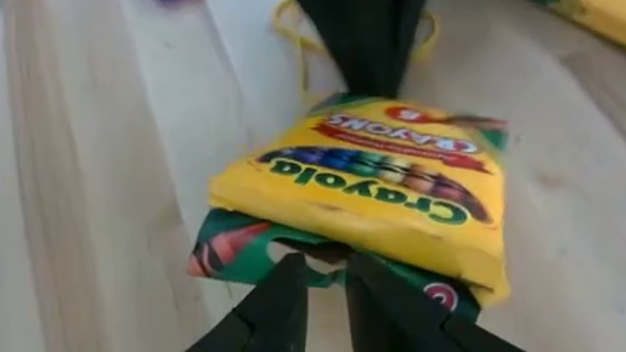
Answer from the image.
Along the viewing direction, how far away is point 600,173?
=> I'd say 18.1 cm.
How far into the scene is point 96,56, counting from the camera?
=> Around 25.6 cm.
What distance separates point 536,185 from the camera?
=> Close to 18.3 cm.
